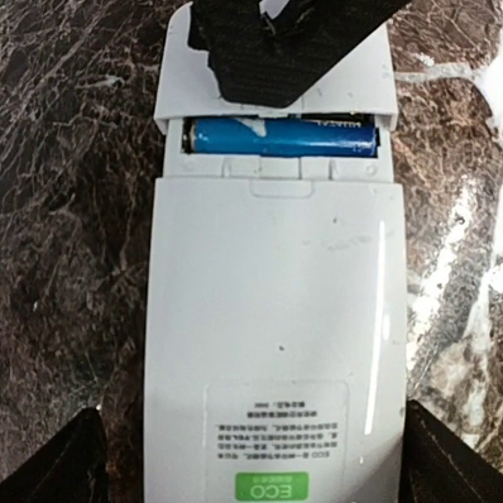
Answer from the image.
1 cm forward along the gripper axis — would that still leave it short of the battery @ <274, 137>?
Yes.

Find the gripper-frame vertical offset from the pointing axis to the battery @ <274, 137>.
6.2 cm up.

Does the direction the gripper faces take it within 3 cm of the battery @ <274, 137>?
No.

